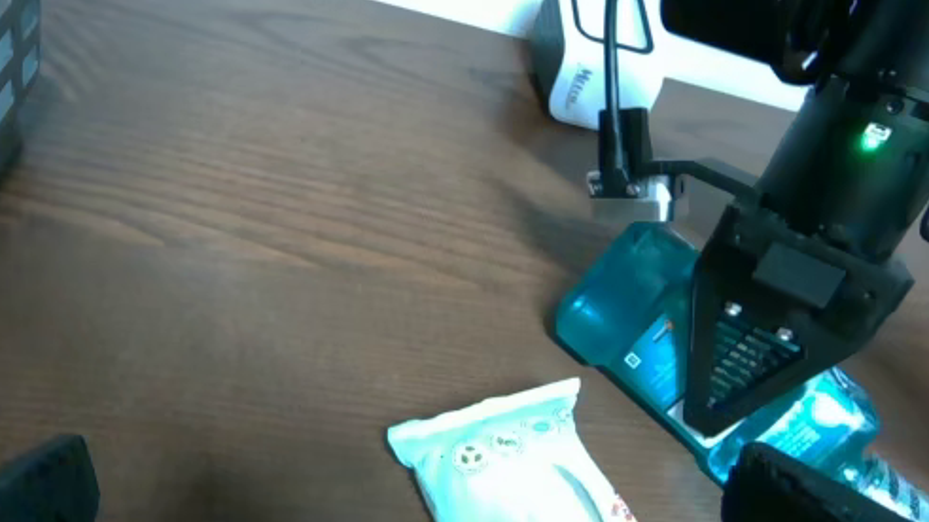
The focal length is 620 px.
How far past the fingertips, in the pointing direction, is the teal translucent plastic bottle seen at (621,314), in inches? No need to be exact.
About 7 inches.

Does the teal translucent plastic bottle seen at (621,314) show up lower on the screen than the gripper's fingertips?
No.

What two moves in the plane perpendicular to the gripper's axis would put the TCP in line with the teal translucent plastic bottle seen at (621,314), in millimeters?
Right: 94 millimeters; down: 80 millimeters.

